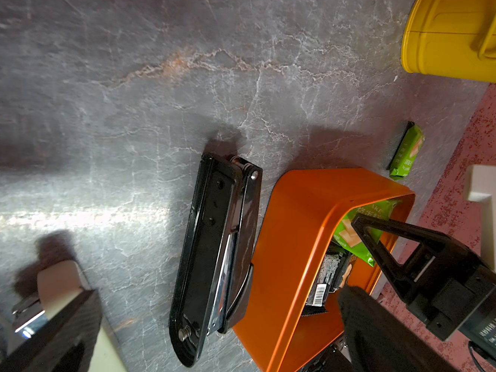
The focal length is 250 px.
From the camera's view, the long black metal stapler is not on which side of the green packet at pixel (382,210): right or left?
Right
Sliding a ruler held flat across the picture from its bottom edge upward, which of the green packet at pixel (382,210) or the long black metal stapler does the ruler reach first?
The long black metal stapler
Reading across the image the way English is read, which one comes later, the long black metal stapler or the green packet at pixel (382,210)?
The green packet
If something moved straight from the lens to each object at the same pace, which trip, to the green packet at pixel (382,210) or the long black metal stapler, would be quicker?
The long black metal stapler
